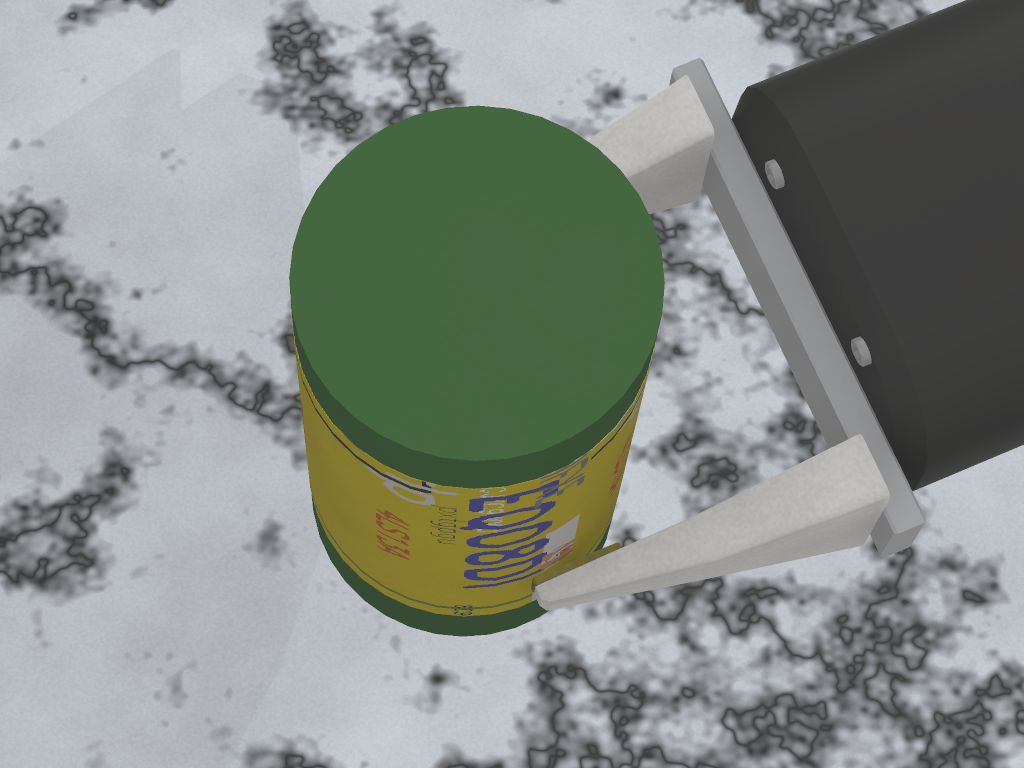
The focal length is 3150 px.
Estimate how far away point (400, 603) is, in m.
0.544
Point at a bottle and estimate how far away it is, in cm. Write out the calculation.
Pixel: (470, 360)
Edges: (299, 386), (652, 354)
Size in the image = √((652 - 299)² + (386 - 354)²) = 354 px
Actual size ≈ 5.5 cm
Depth = focal length × actual size / size in the image = 3150 × 5.5 / 354 = 48.9 cm
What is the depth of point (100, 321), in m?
0.777
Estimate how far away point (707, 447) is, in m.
0.757
